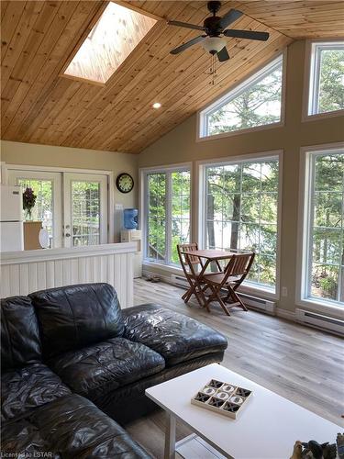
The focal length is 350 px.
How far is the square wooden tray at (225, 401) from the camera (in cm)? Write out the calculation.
Edges: (191, 402), (251, 391)
Real size ~ 31.7 cm
Size in the image = sqrt((251 - 191)**2 + (402 - 391)**2) = 61 px
Distance from the camera = focal length * real size / size in the image = 350 * 31.7 / 61 = 181.9 cm
